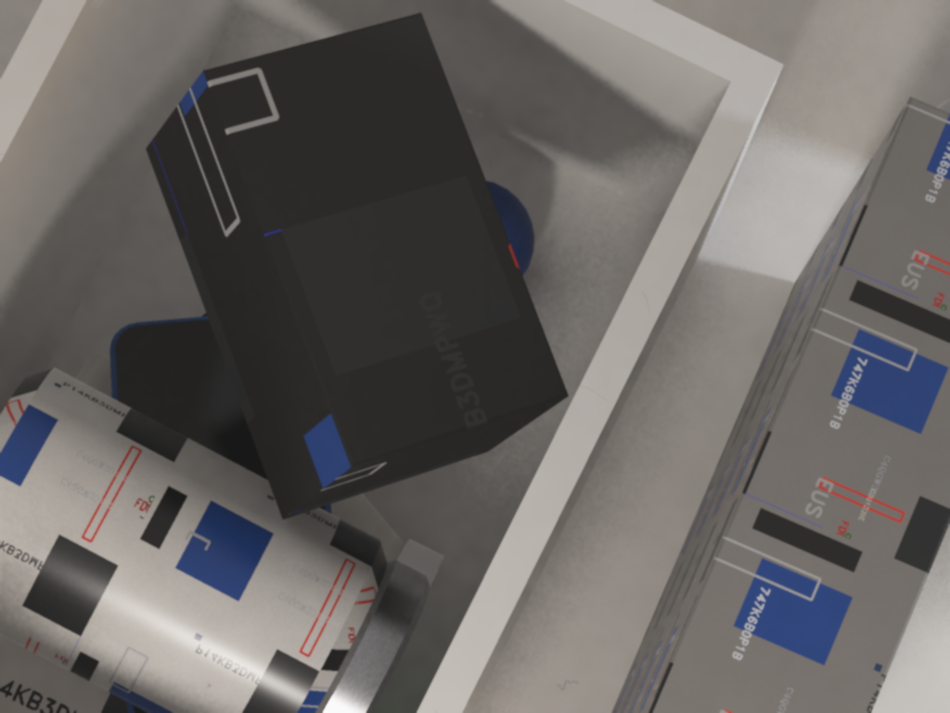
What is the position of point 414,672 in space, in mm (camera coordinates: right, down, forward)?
(-21, 110, 1101)

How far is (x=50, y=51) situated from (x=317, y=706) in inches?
8.21

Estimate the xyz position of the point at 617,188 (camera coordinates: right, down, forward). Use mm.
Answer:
(50, -59, 1119)

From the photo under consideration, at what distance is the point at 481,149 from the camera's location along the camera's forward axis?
1129 mm

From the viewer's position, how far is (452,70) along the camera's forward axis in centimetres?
106.6

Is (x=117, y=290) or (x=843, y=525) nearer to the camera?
(x=843, y=525)

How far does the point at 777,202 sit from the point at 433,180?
24.6 cm

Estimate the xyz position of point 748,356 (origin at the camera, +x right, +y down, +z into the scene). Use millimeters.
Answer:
(97, 0, 1121)

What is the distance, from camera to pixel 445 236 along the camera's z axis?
912mm

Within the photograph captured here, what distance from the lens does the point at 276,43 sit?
3.721 ft

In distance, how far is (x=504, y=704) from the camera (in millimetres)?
1103

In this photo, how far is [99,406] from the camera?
953mm

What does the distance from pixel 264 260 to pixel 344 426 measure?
54 mm

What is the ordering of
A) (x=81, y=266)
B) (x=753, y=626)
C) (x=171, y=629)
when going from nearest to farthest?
(x=753, y=626)
(x=171, y=629)
(x=81, y=266)

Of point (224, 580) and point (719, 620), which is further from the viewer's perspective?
point (224, 580)

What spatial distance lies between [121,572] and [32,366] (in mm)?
178

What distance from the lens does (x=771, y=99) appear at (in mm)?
1135

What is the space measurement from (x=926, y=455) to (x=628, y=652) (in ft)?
0.98

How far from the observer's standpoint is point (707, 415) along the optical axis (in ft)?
3.67

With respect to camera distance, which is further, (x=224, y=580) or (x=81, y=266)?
(x=81, y=266)

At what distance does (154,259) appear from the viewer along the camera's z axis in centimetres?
112.2

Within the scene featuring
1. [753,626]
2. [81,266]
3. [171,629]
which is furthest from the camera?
[81,266]

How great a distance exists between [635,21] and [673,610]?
176 mm
